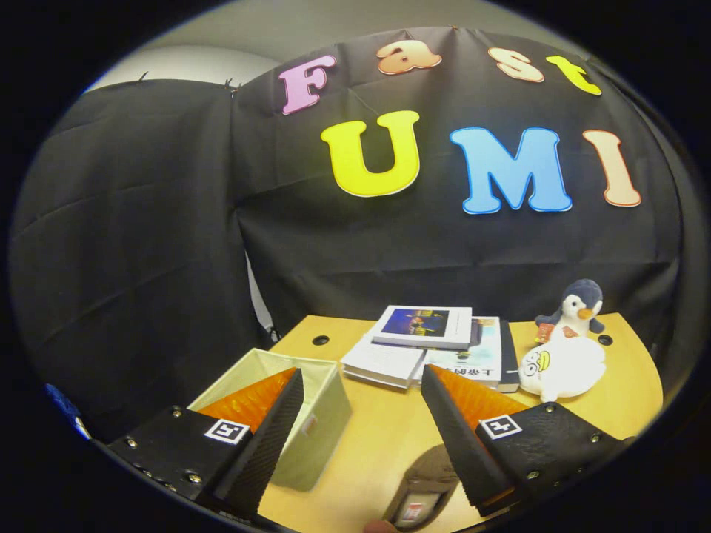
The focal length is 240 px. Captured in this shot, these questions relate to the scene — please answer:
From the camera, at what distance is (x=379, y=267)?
79.7cm

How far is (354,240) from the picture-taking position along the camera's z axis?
0.808 metres

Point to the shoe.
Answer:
(422, 488)

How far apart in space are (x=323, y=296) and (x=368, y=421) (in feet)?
1.975

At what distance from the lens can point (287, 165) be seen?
2.690ft

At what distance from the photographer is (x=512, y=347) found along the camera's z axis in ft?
1.444

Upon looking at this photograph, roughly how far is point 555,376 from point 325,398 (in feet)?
1.311

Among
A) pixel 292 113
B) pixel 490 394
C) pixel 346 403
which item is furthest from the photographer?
pixel 292 113

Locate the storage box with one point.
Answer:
(296, 415)

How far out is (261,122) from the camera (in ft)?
2.642

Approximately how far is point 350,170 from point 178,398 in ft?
3.814

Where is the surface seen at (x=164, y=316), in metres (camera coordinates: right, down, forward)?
(-0.683, 0.194, 0.652)

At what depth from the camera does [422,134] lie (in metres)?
0.609

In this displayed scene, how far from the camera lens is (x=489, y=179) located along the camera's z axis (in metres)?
0.573

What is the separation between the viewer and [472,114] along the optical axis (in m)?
0.520

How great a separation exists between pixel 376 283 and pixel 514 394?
581 millimetres

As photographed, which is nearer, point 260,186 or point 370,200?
point 370,200

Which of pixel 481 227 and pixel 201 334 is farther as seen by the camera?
pixel 201 334

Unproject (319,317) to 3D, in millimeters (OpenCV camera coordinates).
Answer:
(-137, 223, 895)
